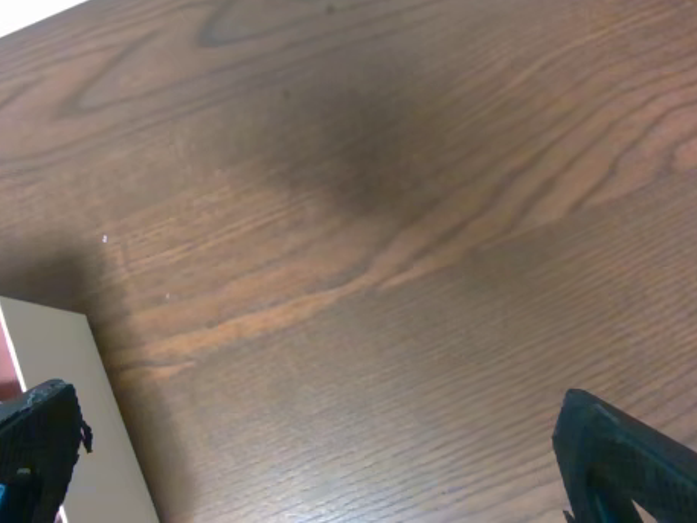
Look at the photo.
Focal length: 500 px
(1) Estimate how much forward motion is left before the fingertips draw level with the box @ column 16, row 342.
[A] 15.8 cm
[B] 29.7 cm
Solution: [A] 15.8 cm
(2) Operator question: is the box to the gripper's left in this view?
[A] No
[B] Yes
Solution: [B] Yes
